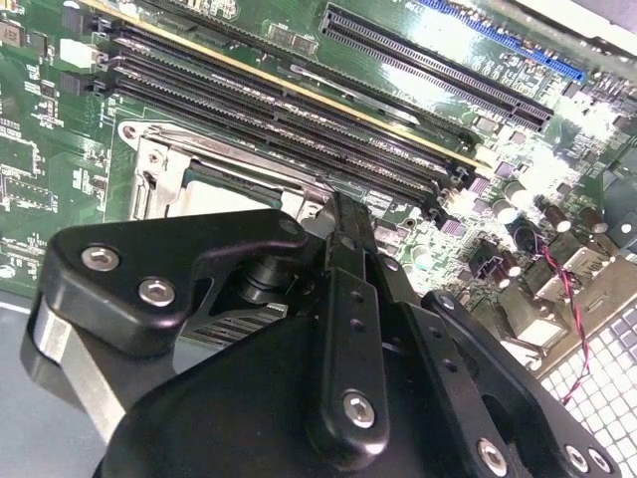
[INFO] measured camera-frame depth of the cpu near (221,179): 171 mm
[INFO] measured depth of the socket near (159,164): 164 mm
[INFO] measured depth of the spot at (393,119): 146 mm
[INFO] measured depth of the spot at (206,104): 156 mm
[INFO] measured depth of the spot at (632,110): 153 mm
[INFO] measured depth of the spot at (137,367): 67 mm
